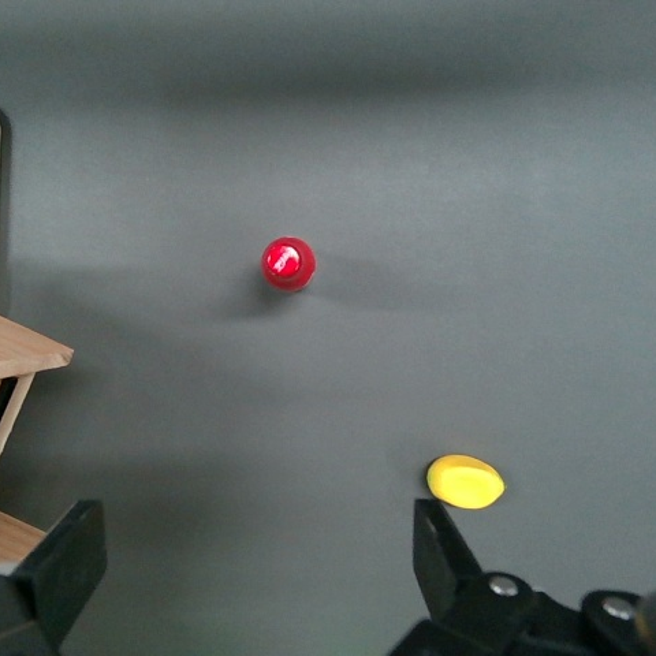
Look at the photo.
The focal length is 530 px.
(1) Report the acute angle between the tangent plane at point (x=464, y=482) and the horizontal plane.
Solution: around 9°
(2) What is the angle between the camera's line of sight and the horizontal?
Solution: around 85°
